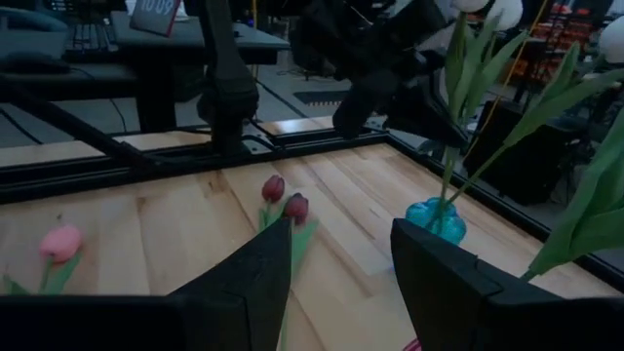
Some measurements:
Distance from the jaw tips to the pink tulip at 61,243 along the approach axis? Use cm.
20.1 cm.
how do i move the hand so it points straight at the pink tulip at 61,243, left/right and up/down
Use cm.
Left: 28.9 cm, down: 13.3 cm.
